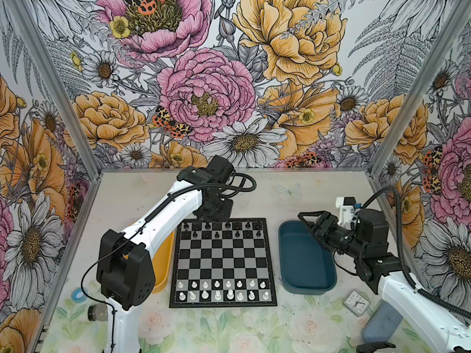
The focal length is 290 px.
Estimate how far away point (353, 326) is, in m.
0.84
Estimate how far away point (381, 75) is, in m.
0.96
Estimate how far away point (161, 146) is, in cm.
118.6
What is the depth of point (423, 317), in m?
0.49
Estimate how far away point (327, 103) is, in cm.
103.6
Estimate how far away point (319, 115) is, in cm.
107.8
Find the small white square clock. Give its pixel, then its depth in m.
(356, 302), 0.863 m
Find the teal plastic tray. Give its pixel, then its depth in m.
(307, 267), 0.932 m
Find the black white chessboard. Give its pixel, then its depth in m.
(221, 262), 0.947 m
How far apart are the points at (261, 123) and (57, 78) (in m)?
0.70
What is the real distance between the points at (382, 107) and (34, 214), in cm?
121.2
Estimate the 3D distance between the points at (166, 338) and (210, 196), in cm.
44.6
